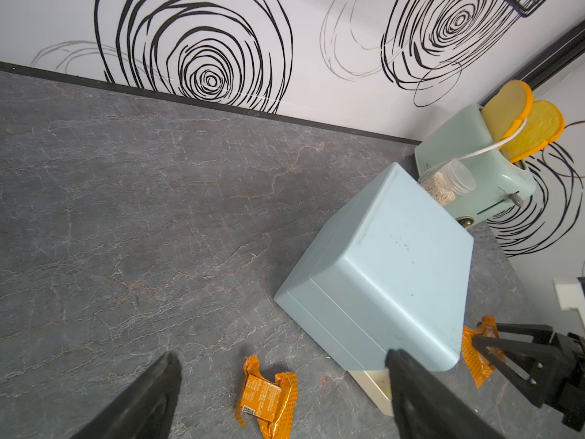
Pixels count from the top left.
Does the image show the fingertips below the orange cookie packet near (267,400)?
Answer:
no
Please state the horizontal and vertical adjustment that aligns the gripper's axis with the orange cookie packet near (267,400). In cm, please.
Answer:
1.7 centimetres left; 19.5 centimetres down
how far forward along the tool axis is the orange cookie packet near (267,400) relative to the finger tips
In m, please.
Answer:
around 0.094 metres
